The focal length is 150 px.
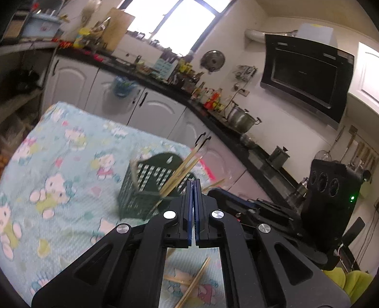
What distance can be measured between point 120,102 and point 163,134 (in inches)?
19.48

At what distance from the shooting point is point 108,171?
370 mm

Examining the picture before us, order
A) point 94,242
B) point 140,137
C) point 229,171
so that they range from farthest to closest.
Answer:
point 229,171 > point 140,137 > point 94,242

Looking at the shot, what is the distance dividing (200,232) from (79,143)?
18.30 inches

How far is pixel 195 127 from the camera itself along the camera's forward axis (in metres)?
1.120

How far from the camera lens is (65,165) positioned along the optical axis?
28.2 centimetres

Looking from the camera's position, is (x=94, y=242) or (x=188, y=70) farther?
(x=188, y=70)

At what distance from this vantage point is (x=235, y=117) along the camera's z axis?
3.612ft

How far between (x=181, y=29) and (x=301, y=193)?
78.06 inches

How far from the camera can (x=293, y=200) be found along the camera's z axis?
631 mm

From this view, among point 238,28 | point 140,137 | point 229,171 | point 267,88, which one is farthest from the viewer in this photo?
point 238,28

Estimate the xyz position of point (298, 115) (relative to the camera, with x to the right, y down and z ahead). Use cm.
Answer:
(92.0, -32.5, 98.4)

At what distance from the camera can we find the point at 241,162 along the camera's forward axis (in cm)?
73.0

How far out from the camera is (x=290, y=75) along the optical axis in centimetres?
91.7

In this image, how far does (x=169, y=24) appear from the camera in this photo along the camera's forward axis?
4.043 ft

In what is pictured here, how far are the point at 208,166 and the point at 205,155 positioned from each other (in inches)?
3.14

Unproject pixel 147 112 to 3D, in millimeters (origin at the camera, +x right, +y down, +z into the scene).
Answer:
(-346, -342, 1169)

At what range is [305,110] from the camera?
93.0 cm

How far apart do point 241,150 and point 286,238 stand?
0.676 meters

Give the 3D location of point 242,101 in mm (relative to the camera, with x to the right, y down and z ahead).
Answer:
(586, -578, 1509)

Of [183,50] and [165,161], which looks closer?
[165,161]

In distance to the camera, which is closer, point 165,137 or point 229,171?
point 229,171

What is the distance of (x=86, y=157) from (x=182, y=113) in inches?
40.85
